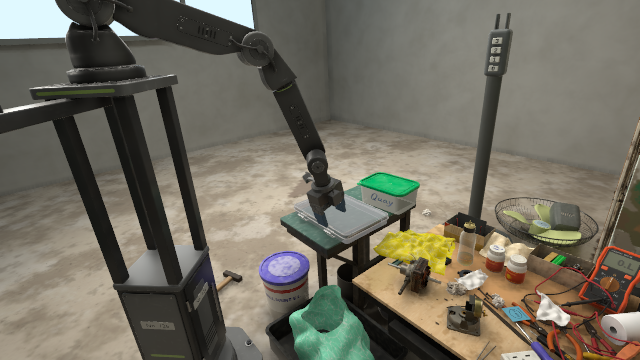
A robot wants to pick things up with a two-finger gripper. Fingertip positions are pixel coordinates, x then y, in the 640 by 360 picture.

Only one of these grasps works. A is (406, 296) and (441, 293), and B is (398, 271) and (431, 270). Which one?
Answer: B

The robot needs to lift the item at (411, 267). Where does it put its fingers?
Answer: [[398, 274], [431, 281]]

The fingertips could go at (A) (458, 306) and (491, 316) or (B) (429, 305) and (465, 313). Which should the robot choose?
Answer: A

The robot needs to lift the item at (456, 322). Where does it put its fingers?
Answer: [[463, 308], [485, 314]]

